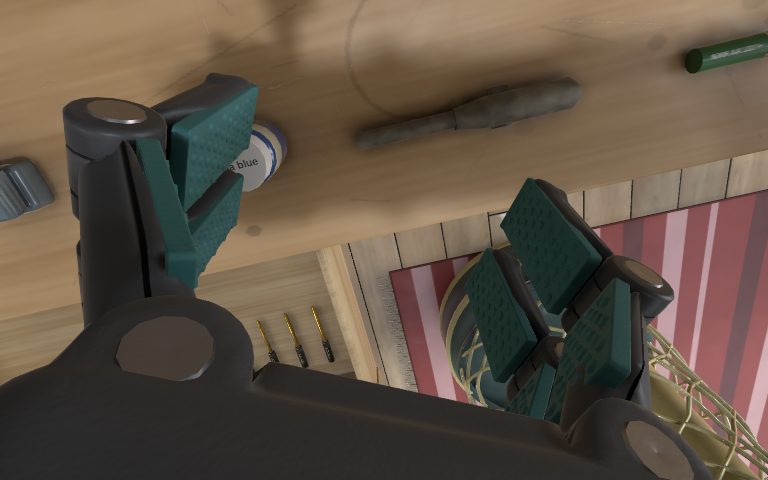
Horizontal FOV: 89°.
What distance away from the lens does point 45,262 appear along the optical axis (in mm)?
273

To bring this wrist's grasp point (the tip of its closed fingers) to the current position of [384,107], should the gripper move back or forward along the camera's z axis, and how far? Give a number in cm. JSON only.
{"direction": "forward", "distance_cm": 11.3}

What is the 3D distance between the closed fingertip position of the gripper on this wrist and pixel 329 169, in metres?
0.136

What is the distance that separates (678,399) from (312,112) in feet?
3.380

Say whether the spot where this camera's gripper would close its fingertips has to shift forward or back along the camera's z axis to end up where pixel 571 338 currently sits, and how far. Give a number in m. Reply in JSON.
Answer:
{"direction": "back", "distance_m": 0.041}

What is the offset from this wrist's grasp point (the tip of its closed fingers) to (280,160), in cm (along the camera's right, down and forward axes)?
(-5.8, -3.8, 10.1)

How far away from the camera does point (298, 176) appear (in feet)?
0.842

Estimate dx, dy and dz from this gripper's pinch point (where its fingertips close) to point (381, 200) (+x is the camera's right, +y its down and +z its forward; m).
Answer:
(0.001, -0.018, 0.137)

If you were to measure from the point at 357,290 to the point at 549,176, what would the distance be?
100.0 cm

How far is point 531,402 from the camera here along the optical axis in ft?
0.297

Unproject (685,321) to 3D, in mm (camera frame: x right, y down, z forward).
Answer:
(1022, 276, 1330)

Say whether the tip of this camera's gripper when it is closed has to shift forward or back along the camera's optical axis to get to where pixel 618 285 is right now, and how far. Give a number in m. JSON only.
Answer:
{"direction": "back", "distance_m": 0.044}

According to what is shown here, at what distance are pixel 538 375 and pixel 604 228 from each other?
1238 millimetres

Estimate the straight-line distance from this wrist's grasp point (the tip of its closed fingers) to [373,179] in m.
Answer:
0.135

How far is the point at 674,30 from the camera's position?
0.231 meters

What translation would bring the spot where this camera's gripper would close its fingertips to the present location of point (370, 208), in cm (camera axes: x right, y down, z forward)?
(-0.7, -1.3, 13.9)

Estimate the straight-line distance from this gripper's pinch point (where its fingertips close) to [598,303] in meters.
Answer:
0.069

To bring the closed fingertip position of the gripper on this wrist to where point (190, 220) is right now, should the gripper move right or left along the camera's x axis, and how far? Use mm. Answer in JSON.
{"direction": "left", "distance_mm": 48}

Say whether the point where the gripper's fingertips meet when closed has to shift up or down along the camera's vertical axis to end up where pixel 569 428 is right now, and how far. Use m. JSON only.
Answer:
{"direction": "down", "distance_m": 0.037}

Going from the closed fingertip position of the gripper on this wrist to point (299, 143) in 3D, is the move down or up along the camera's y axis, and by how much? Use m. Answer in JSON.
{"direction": "up", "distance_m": 0.052}
